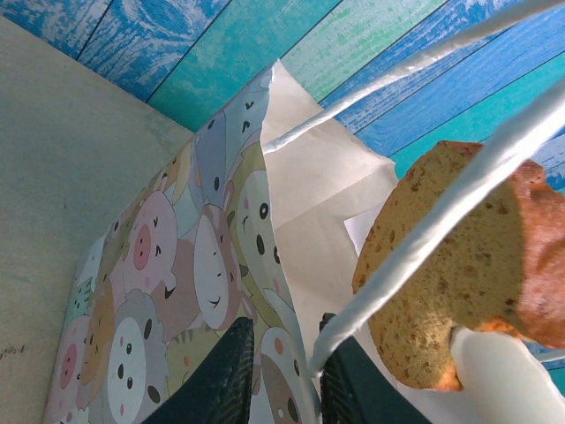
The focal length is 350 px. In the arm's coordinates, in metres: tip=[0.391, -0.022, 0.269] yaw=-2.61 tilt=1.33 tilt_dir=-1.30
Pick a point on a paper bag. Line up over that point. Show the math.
Paper bag: at (234, 233)
Going straight down, the gripper lands at: (286, 331)
Error right in the picture ≈ -0.005 m
Error up in the picture ≈ 0.046 m
Picture right, in the arm's axes = (cos(yaw), sin(yaw)) = (cos(-2.61), sin(-2.61)) = (-0.862, -0.507)
Picture up, in the arm's axes = (-sin(yaw), cos(yaw)) = (0.507, -0.862)
Move = error right × picture right + error up × picture up = -0.005 × (-0.862, -0.507) + 0.046 × (0.507, -0.862) = (0.028, -0.037) m
New position = tip + move = (0.391, -0.022) + (0.028, -0.037) = (0.419, -0.059) m
Length of the move = √(0.028² + (-0.037)²) = 0.046 m
Lined up before the move (within 0.02 m)? 0.046 ≥ 0.02, so no
